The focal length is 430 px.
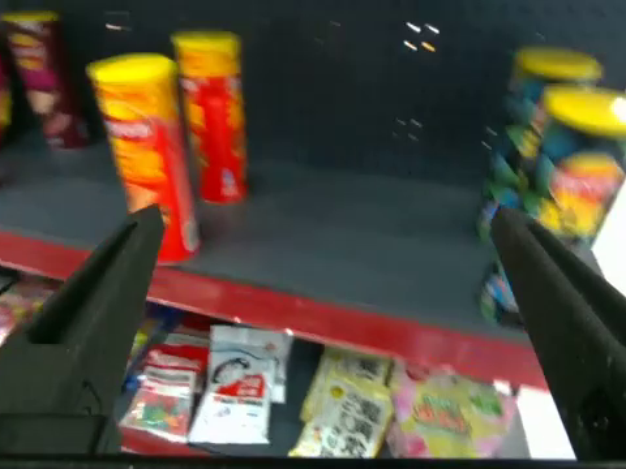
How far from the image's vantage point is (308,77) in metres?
0.626

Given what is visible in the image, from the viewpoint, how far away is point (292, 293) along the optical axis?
43.5 cm

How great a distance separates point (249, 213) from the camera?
562mm

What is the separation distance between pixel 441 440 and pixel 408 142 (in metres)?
0.447

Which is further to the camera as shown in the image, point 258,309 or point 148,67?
point 258,309

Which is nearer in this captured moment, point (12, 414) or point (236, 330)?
point (12, 414)

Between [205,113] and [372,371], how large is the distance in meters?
0.573

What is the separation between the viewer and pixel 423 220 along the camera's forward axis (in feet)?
1.849

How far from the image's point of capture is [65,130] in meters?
0.694

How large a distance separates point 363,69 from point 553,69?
262mm

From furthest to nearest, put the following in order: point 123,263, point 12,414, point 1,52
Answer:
1. point 1,52
2. point 123,263
3. point 12,414

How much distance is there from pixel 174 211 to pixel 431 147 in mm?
387

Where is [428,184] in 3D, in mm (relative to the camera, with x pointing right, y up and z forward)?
(171, 74, 650)

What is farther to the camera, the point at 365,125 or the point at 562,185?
the point at 365,125

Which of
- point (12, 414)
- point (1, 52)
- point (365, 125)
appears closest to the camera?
point (12, 414)

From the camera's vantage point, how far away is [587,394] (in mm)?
88

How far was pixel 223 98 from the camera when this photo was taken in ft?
1.618

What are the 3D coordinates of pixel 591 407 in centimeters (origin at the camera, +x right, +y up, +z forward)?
(5.4, -3.4, 8.6)

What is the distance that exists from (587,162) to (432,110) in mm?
326

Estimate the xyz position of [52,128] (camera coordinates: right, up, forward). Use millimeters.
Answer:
(-423, 173, 685)

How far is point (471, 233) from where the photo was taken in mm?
541

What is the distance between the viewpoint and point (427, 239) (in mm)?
529

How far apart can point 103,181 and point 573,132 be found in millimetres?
588
